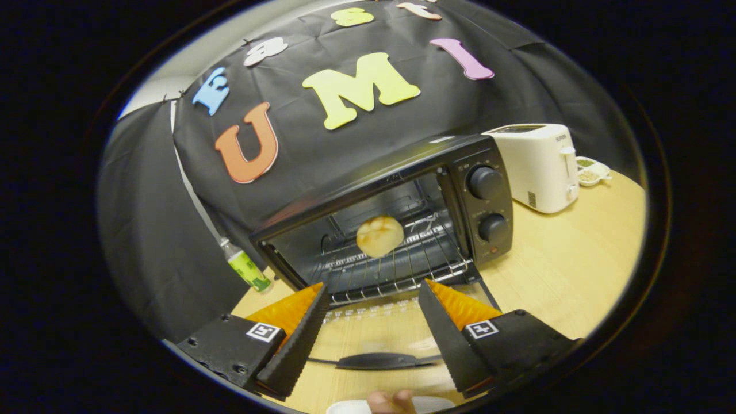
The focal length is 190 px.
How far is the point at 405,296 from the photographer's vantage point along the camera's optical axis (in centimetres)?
23.1

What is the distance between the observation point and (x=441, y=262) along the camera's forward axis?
21.4cm

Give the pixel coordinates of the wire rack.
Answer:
(396, 264)

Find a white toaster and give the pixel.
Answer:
(538, 167)

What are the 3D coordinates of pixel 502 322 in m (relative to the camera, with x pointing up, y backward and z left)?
(-0.061, -0.060, -0.064)

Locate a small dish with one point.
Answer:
(593, 171)

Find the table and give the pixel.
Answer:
(575, 271)

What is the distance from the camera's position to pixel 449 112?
1.475ft

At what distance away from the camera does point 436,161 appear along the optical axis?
0.145m

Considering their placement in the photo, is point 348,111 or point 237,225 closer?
point 348,111

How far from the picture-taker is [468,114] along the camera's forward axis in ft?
1.454

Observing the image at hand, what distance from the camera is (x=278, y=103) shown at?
475 mm

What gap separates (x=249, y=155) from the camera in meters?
0.530

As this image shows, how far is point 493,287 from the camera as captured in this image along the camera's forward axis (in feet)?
0.574

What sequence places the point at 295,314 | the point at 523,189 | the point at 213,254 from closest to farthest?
the point at 295,314 < the point at 523,189 < the point at 213,254

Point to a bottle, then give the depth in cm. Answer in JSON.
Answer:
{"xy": [247, 267], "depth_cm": 36.4}

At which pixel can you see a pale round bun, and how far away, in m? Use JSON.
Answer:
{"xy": [380, 235], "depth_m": 0.230}

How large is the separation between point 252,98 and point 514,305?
35.32 inches

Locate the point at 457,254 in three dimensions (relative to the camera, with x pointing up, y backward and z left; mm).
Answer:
(-55, -208, -103)

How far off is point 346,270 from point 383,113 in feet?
1.596

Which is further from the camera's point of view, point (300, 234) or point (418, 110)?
point (418, 110)

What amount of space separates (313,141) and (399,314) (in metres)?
0.548

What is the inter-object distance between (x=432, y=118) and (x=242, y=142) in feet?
2.112
